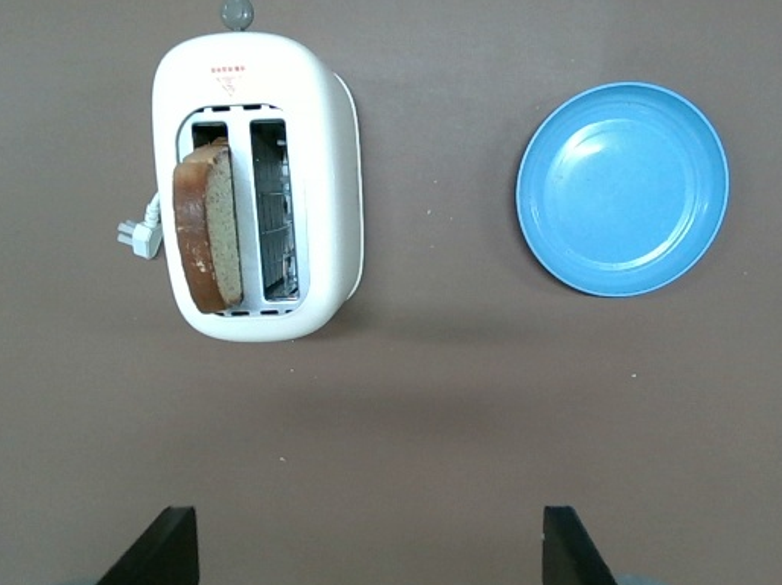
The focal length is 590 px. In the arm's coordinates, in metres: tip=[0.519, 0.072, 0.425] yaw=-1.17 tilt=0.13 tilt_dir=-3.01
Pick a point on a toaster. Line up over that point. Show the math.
Toaster: pixel (327, 170)
Going straight down, the gripper lands at: (414, 265)
Offset right in the image ≈ -0.055 m
Offset up in the image ≈ 0.095 m
Image right, in the arm's axes = (cos(yaw), sin(yaw)) = (cos(-1.17), sin(-1.17)) = (0.390, -0.921)
Image up, in the arm's axes = (-sin(yaw), cos(yaw)) = (0.921, 0.390)
Move = offset right × image right + offset up × image up = -0.055 × (0.390, -0.921) + 0.095 × (0.921, 0.390) = (0.066, 0.088) m
Goal = tip + move = (0.519, 0.072) + (0.066, 0.088) = (0.585, 0.160) m
Length of the move = √(0.066² + 0.088²) = 0.110 m
Lined up before the move (within 0.02 m)? 0.110 ≥ 0.02, so no
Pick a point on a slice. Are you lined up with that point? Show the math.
Slice: pixel (206, 225)
Going straight down, the gripper lands at: (414, 265)
Offset right in the image ≈ -0.118 m
Offset up in the image ≈ 0.065 m
Image right, in the arm's axes = (cos(yaw), sin(yaw)) = (cos(-1.17), sin(-1.17)) = (0.390, -0.921)
Image up, in the arm's axes = (-sin(yaw), cos(yaw)) = (0.921, 0.390)
Move = offset right × image right + offset up × image up = -0.118 × (0.390, -0.921) + 0.065 × (0.921, 0.390) = (0.014, 0.134) m
Goal = tip + move = (0.519, 0.072) + (0.014, 0.134) = (0.533, 0.206) m
Length of the move = √(0.014² + 0.134²) = 0.135 m
Lined up (within 0.02 m)? 0.135 ≥ 0.02, so no
